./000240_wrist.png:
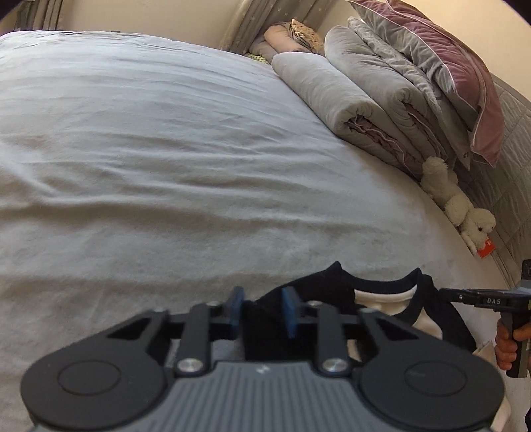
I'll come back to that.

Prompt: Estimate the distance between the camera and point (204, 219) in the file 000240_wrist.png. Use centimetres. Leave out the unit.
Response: 19.6

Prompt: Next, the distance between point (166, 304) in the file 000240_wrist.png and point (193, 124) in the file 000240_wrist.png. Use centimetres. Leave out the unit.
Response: 24.9

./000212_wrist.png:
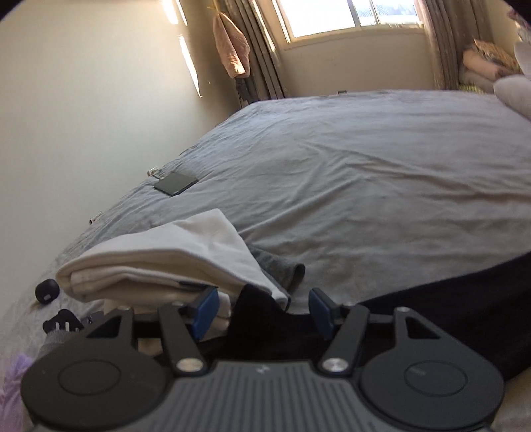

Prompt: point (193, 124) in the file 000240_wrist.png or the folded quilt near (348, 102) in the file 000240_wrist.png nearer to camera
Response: point (193, 124) in the file 000240_wrist.png

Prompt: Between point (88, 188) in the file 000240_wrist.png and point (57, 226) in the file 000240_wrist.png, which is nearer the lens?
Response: point (57, 226) in the file 000240_wrist.png

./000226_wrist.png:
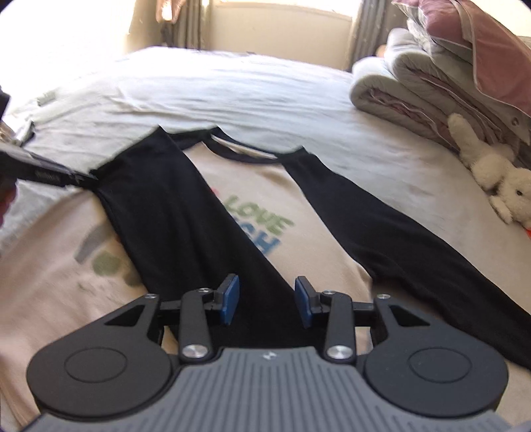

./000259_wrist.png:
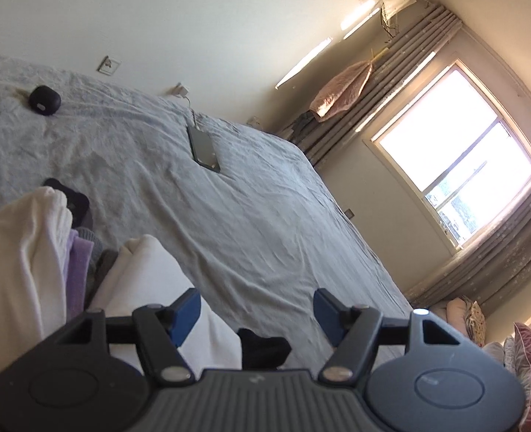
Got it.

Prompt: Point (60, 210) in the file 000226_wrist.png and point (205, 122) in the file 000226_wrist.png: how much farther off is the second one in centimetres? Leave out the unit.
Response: 20.5

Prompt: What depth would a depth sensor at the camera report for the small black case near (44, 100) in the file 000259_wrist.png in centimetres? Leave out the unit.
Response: 29.7

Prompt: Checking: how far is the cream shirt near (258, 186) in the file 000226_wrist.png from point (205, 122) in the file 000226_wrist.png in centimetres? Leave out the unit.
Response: 22.2

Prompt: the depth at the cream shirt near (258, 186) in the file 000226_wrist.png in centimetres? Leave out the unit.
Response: 29.8

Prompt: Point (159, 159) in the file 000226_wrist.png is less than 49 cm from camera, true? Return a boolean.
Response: True

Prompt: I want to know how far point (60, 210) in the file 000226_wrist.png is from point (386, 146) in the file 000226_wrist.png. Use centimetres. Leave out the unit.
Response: 56.4

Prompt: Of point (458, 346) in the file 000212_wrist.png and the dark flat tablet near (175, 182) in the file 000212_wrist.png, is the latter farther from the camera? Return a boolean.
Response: True

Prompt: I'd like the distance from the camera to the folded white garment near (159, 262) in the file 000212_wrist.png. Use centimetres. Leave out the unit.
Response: 15.3

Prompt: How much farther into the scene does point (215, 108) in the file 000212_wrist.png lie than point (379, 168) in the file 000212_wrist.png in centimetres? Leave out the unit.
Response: 162.2

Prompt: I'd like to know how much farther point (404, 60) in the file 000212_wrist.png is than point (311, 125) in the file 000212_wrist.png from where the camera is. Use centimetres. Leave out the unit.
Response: 77.5

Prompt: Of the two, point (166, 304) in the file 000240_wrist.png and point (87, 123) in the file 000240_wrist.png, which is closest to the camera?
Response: point (166, 304) in the file 000240_wrist.png

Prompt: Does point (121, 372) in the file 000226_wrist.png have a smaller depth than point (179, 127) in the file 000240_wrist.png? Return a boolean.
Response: True

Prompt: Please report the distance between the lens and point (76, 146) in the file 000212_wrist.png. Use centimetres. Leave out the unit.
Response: 100.4

